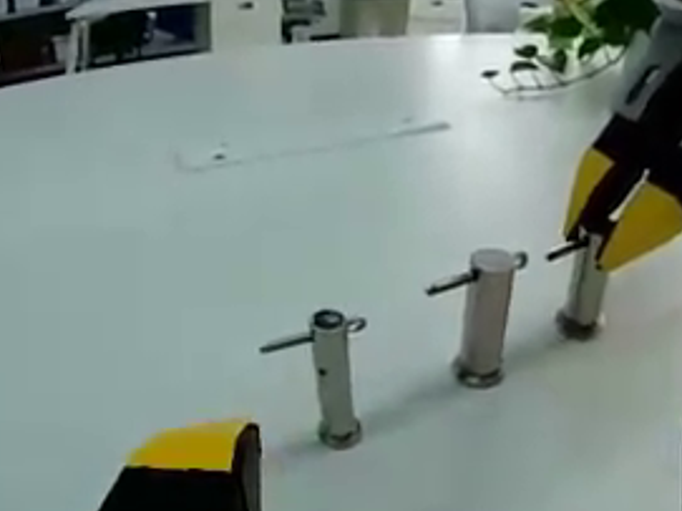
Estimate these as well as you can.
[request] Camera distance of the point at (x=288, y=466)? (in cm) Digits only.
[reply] 20.7
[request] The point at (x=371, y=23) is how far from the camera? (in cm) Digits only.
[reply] 354.7
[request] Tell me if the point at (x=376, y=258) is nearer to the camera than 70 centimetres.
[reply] yes
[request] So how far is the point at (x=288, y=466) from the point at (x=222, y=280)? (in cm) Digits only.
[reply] 14.3
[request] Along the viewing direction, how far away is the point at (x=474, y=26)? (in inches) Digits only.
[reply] 61.2
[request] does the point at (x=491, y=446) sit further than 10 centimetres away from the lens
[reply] yes
